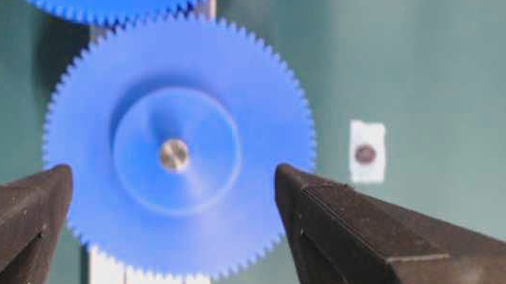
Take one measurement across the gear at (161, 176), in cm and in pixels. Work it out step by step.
Physical size ≈ 11.6 cm
Edges: (122, 262), (232, 26)
Size in the image = √((232 − 122)² + (262 − 26)²) = 260 px
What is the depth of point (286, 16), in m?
0.31
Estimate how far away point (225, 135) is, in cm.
25.8
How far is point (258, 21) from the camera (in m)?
0.32
